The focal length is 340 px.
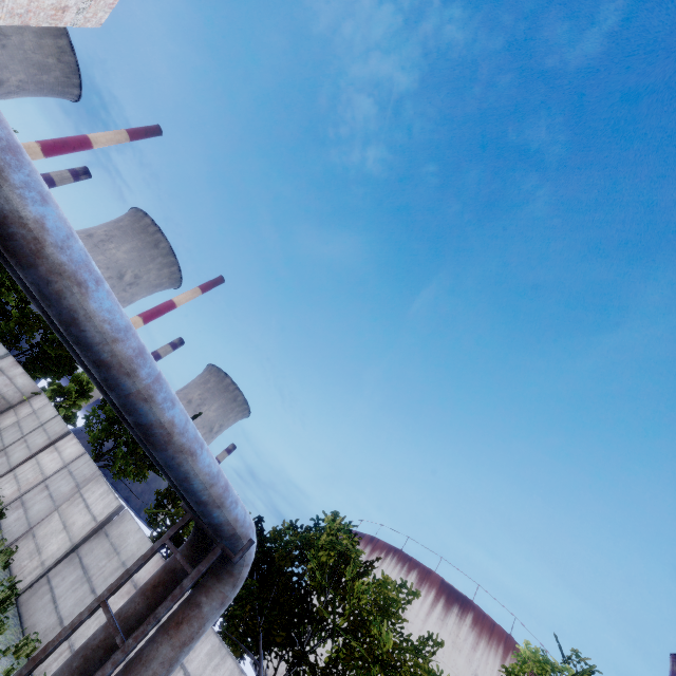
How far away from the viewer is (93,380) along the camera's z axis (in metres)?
4.34

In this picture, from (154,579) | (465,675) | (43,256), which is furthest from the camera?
(465,675)

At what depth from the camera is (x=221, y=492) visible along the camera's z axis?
484 centimetres

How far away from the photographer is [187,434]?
4.32 meters

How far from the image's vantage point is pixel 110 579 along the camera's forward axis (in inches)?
434

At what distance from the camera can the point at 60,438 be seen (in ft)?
61.1

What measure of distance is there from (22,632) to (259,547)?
713 cm

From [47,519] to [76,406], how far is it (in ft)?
48.1

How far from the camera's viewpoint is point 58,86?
7575 centimetres

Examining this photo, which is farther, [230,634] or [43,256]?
[230,634]

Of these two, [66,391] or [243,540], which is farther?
[66,391]

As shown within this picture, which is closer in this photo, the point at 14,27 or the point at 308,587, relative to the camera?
the point at 308,587

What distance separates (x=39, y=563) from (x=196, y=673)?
26.7 ft

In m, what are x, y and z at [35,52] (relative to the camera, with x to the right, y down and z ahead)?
(-61.50, -58.06, 68.69)

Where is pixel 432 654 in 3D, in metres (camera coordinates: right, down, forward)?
(3.44, 11.52, 12.31)

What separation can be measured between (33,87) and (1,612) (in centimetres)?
10547

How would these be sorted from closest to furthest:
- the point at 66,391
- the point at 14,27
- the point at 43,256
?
the point at 43,256, the point at 66,391, the point at 14,27

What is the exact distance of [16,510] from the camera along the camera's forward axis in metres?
14.8

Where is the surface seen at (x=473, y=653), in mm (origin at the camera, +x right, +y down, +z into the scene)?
(22349, 51917, 55656)

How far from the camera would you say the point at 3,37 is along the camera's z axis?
64.7 metres

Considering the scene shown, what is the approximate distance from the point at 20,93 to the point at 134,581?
107 m

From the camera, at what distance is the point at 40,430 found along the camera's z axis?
19.8 metres

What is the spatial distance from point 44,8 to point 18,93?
96249mm
